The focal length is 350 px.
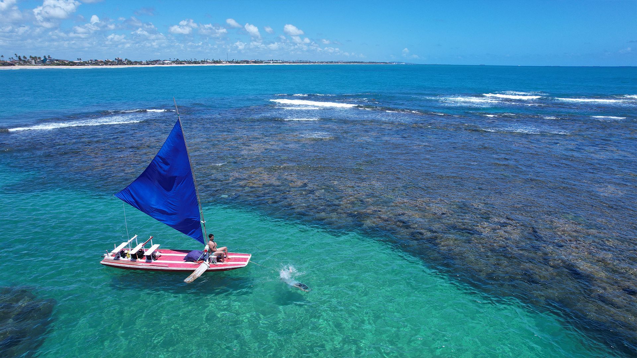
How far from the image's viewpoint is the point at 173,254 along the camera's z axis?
19.7 metres

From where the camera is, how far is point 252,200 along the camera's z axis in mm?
28328

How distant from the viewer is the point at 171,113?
67500 millimetres

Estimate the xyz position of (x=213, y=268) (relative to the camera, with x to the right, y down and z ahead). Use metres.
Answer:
(-5.62, 4.84, 18.58)

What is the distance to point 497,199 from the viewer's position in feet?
93.6

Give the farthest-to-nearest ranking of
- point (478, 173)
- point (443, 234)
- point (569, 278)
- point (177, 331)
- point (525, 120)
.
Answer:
point (525, 120) → point (478, 173) → point (443, 234) → point (569, 278) → point (177, 331)

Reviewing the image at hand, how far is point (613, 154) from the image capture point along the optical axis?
4128cm

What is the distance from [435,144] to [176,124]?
1445 inches

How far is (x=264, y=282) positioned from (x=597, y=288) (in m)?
17.7

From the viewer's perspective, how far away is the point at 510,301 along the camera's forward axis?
17.5 metres

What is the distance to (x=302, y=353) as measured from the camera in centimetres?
1466

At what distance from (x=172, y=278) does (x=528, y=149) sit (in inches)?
1704

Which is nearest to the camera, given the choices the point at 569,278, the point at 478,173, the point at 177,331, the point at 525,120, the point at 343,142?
the point at 177,331

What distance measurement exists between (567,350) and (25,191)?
39.0 m

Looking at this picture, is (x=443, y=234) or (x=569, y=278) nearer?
(x=569, y=278)

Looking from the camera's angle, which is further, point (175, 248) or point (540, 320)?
point (175, 248)

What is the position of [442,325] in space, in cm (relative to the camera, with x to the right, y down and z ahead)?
(580, 688, 1625)

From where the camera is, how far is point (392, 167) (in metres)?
36.4

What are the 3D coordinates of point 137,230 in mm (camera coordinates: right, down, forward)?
(-12476, 3556, 23859)

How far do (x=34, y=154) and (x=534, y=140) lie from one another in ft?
207

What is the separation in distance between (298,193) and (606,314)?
21.0 meters

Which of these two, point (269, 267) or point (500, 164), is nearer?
point (269, 267)

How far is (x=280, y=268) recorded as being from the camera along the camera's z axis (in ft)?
65.7
